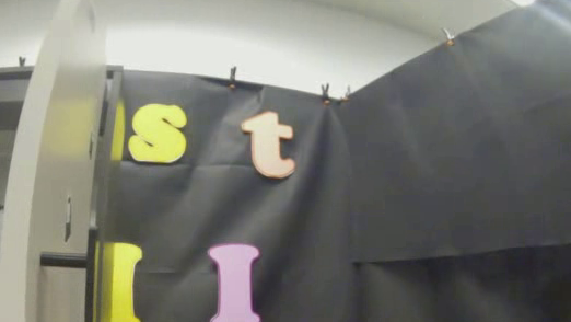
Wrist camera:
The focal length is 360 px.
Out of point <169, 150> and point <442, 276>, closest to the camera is point <442, 276>.
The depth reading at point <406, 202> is 93cm.
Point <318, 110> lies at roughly 123cm from the camera.
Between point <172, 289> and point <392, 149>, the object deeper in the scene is point <392, 149>.
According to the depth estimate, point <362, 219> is 103cm from the camera.
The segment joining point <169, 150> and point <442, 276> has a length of 84cm.
